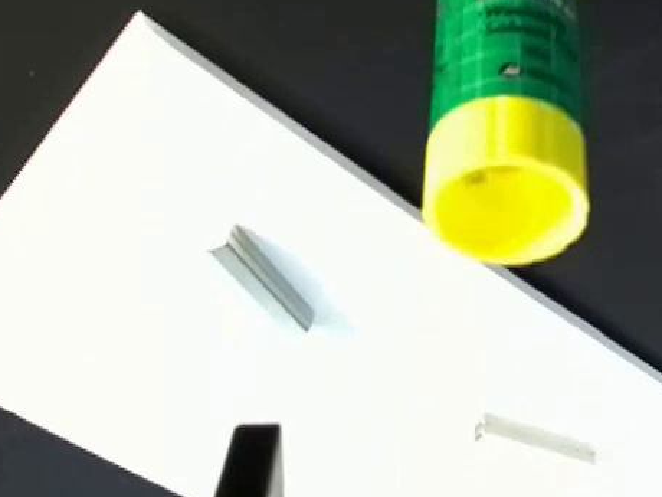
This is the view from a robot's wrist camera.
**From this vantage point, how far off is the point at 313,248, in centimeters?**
Somewhere near 37 centimeters.

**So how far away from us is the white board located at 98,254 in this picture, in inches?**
I'd estimate 15 inches.

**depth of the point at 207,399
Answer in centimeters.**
Looks like 44 centimeters.

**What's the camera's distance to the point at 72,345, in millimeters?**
Depth: 424 millimeters.

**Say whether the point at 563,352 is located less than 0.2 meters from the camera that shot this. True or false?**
false

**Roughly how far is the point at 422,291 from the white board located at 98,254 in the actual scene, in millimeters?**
Somewhere around 116 millimeters.

